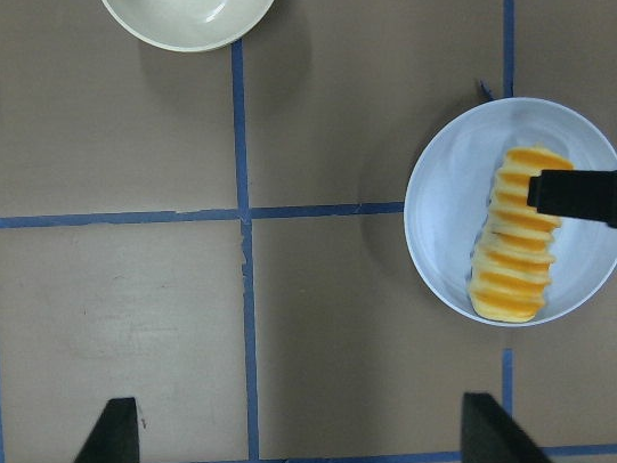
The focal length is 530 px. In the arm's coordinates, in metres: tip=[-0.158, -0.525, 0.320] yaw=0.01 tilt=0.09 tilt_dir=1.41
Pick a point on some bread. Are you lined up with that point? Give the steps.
Bread: at (511, 257)
Going straight down, the gripper lands at: (266, 269)
Offset right in the image ~ 0.204 m
Offset up in the image ~ 0.013 m
Image right, in the arm's axes = (cos(yaw), sin(yaw)) = (cos(0.01), sin(0.01)) = (1.000, 0.010)
Image up, in the arm's axes = (-sin(yaw), cos(yaw)) = (-0.010, 1.000)
Move = offset right * image right + offset up * image up = 0.204 * (1.000, 0.010) + 0.013 * (-0.010, 1.000) = (0.204, 0.015) m
Goal = tip + move = (-0.158, -0.525) + (0.204, 0.015) = (0.046, -0.510) m
Length of the move = sqrt(0.204**2 + 0.015**2) = 0.205 m
Lined up (within 0.02 m)? 0.205 >= 0.02, so no
